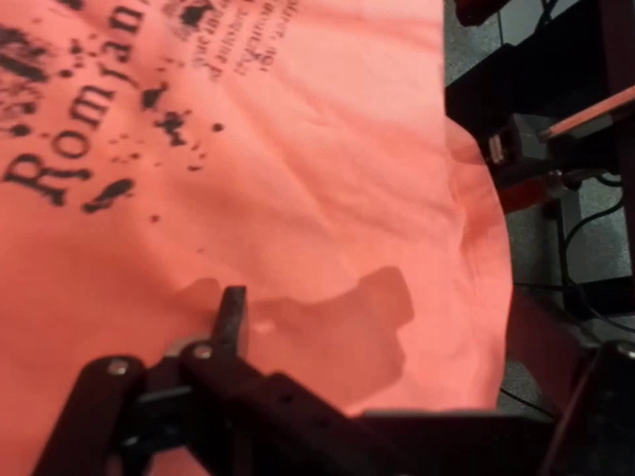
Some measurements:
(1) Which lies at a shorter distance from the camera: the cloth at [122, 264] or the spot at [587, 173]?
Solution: the cloth at [122, 264]
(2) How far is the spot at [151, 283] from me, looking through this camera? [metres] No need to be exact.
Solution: around 0.16 m
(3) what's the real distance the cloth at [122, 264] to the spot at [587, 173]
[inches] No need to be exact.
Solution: around 9 in
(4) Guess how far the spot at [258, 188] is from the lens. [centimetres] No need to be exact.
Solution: around 18 cm
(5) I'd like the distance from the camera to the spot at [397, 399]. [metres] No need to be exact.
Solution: around 0.19 m
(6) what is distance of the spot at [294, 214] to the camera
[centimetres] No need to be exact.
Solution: around 19 cm
